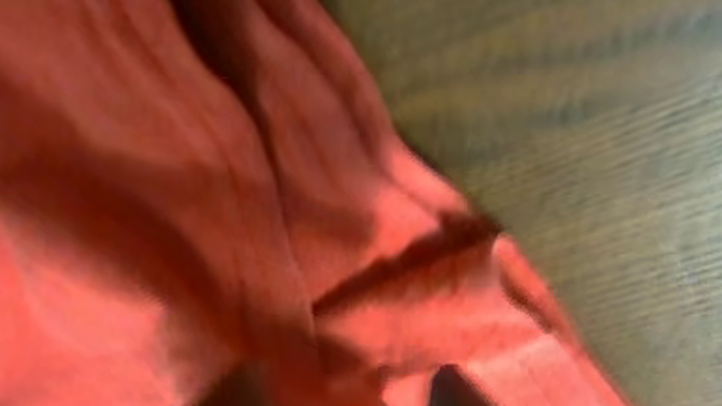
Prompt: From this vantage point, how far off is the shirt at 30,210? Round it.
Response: 13 centimetres.

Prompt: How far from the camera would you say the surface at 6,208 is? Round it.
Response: About 13 centimetres.

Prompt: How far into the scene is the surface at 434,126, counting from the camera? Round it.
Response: The camera is 11 centimetres from the surface at 434,126.

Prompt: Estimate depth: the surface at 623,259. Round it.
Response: That's 12 centimetres.

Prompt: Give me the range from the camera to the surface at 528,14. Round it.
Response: Roughly 10 centimetres.

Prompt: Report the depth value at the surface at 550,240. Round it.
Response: Approximately 12 centimetres.

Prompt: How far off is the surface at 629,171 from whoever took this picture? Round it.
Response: 11 centimetres.

